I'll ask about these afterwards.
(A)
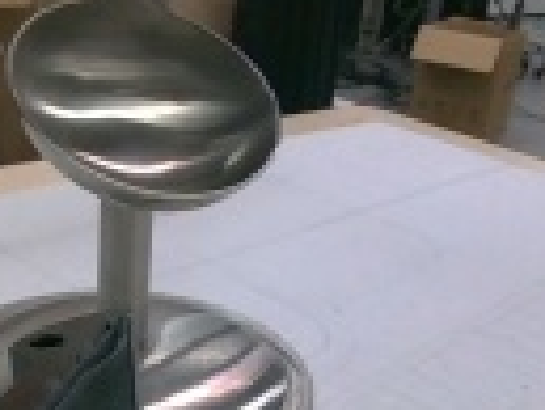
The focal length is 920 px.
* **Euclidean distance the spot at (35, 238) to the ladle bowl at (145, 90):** 20.4 centimetres.
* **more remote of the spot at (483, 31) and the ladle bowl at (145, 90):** The spot at (483, 31).
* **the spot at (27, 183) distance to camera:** 55.8 centimetres.
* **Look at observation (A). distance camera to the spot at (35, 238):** 48.0 centimetres.
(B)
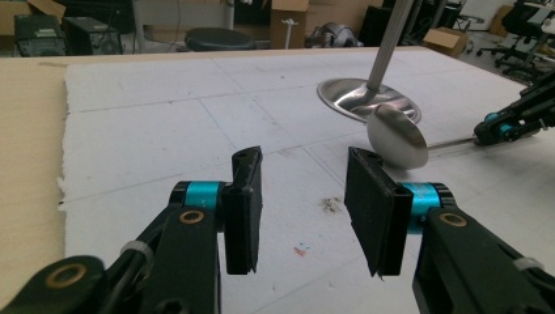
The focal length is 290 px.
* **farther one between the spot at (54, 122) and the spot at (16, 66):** The spot at (16, 66).
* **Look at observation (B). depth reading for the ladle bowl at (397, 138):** 25.5 centimetres.
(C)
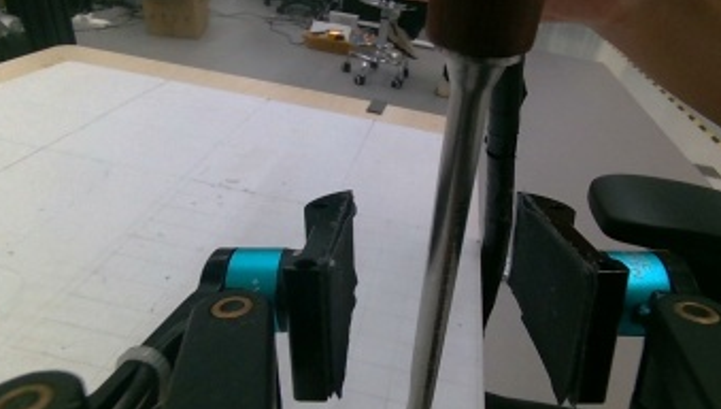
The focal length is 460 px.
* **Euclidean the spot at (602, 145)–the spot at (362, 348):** 238.1 centimetres.
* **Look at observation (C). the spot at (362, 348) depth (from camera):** 26.4 centimetres.
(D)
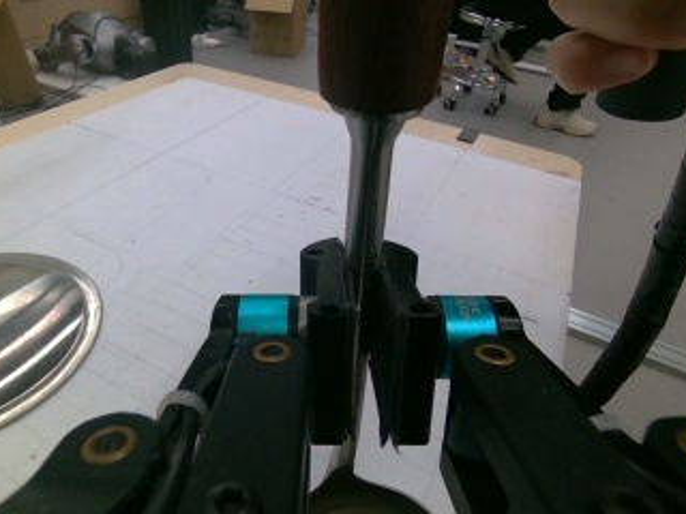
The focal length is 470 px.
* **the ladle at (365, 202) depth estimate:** 9.4 centimetres.
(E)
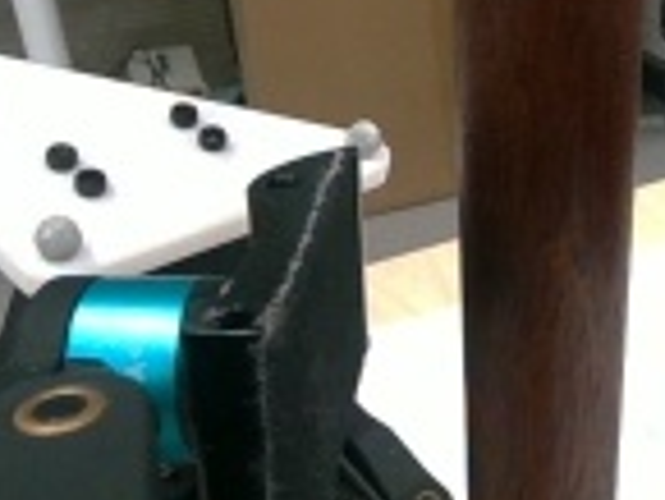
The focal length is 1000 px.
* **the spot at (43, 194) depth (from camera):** 14.3 centimetres.
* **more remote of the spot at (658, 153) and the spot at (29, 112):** The spot at (658, 153).
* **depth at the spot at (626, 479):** 41.4 centimetres.
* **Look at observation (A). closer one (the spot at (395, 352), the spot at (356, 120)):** The spot at (395, 352).
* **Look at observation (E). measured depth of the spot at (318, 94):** 199.5 centimetres.
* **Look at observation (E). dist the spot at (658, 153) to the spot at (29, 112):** 213.9 centimetres.
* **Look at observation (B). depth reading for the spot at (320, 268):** 18.3 centimetres.
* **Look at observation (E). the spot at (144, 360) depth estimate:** 7.7 centimetres.
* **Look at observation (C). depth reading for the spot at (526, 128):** 234.7 centimetres.
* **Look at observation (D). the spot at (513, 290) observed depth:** 34.0 centimetres.
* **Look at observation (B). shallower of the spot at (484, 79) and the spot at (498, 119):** The spot at (498, 119).
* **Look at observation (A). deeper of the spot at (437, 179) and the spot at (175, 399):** The spot at (437, 179).
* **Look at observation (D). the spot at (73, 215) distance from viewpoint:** 34.9 centimetres.
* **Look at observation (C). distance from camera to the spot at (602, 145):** 226.7 centimetres.
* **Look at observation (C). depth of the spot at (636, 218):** 33.2 centimetres.
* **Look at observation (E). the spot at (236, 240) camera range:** 15.5 centimetres.
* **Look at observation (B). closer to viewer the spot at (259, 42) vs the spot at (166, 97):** The spot at (166, 97).
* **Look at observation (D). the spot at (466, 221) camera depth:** 40.4 centimetres.
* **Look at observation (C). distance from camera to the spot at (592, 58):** 387.4 centimetres.
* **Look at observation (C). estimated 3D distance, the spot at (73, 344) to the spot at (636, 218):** 37.2 centimetres.
